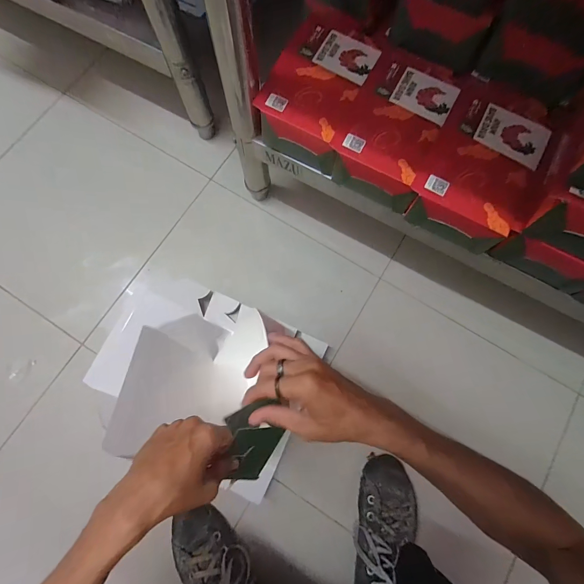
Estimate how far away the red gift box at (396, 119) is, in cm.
42.3
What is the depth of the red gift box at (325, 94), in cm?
43.2
